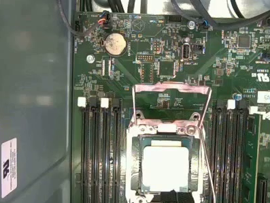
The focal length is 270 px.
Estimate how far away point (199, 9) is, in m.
0.22
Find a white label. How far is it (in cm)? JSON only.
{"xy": [9, 167], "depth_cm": 15.3}
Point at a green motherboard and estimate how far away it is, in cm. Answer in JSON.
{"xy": [149, 66], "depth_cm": 26.3}
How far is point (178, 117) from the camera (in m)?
0.27
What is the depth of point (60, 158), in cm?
23.9
